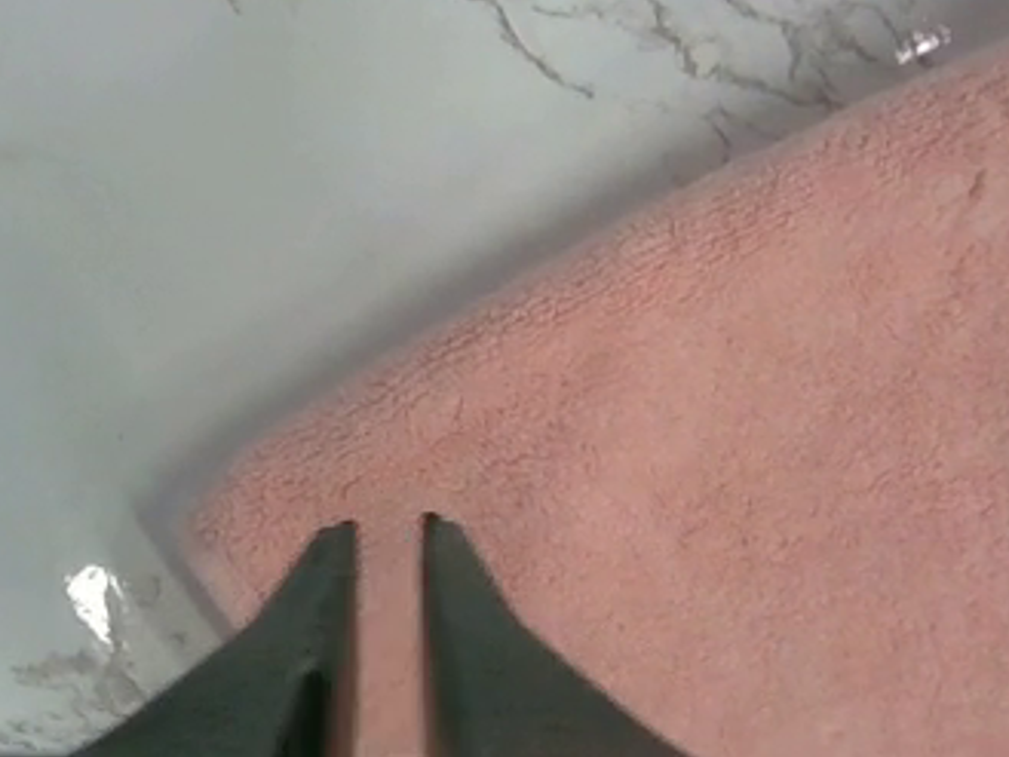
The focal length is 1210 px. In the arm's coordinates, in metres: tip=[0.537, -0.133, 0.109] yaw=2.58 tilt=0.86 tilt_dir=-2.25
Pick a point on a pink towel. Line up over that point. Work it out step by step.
Pink towel: pixel (927, 448)
Spot straight below the gripper: (330, 484)
Error right in the image: about 0.125 m
Error up in the image: about 0.006 m
Image right, in the arm's axes = (cos(yaw), sin(yaw)) = (cos(2.58), sin(2.58)) = (-0.846, 0.533)
Image up, in the arm's axes = (-sin(yaw), cos(yaw)) = (-0.533, -0.846)
Move = error right * image right + error up * image up = 0.125 * (-0.846, 0.533) + 0.006 * (-0.533, -0.846) = (-0.109, 0.062) m
Goal = tip + move = (0.537, -0.133) + (-0.109, 0.062) = (0.428, -0.071) m
Length of the move = sqrt((-0.109)^2 + 0.062^2) = 0.125 m
Lined up before moving (within 0.02 m)? 0.125 >= 0.02, so no
